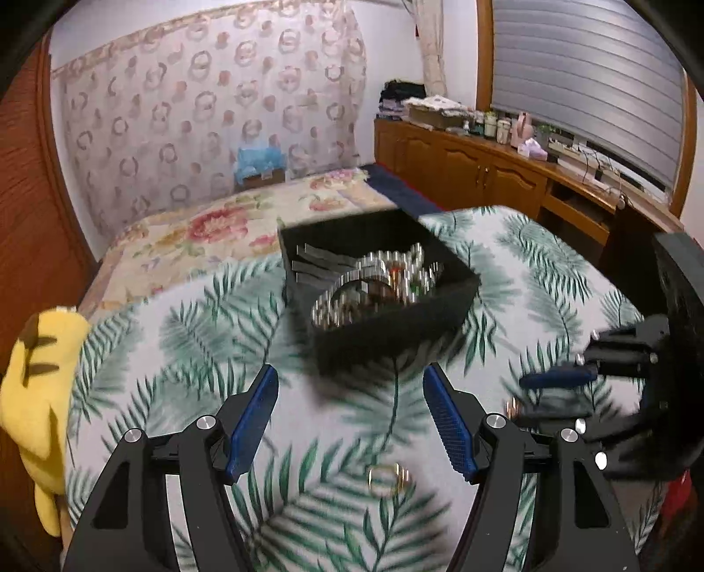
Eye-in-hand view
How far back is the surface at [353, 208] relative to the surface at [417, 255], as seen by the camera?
78.7 cm
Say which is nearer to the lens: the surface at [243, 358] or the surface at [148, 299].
the surface at [243, 358]
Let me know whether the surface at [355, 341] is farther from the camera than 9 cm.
yep
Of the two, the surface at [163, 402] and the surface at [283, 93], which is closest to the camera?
the surface at [163, 402]
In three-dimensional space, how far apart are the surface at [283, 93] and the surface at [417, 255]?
197.1 cm
